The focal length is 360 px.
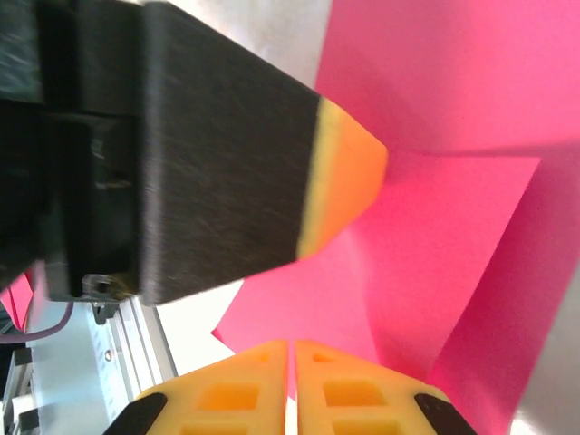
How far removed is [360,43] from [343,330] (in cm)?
10.2

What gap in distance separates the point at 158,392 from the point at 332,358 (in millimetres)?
36

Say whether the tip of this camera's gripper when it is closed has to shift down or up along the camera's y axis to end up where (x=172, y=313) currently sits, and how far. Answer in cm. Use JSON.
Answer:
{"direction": "down", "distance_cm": 2.3}

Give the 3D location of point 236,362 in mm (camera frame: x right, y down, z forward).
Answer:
(-12, 30, 76)

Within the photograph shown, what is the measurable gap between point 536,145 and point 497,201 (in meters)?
0.02

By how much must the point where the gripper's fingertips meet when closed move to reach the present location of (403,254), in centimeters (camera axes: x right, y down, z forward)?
(3.5, -2.5, 1.9)

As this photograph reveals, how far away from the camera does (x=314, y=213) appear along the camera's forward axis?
0.08 metres

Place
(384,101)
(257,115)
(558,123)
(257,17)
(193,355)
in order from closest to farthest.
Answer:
1. (257,115)
2. (558,123)
3. (384,101)
4. (257,17)
5. (193,355)

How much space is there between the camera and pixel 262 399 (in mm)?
63

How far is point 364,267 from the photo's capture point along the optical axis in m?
0.12

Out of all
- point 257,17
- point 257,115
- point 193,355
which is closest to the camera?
point 257,115

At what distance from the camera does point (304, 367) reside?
0.07 metres

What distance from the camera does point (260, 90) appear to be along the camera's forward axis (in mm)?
62

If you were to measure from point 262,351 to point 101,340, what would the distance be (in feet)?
1.01

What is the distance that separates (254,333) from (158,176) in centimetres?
12.1

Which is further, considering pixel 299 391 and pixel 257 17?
pixel 257 17

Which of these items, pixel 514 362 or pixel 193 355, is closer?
pixel 514 362

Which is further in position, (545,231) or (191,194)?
(545,231)

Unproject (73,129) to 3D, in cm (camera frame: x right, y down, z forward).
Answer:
(-3.7, -1.6, 6.1)

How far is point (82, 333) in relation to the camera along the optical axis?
1.228 ft

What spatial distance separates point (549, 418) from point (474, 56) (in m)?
0.09

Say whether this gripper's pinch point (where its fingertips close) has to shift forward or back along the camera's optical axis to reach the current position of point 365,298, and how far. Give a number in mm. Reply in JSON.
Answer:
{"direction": "forward", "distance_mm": 29}

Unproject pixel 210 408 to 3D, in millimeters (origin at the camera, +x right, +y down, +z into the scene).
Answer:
(-16, 37, 70)

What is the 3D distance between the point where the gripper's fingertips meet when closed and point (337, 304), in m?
0.04

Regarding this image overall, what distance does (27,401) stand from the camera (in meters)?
0.57

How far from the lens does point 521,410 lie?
3.49 inches

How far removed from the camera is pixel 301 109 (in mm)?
67
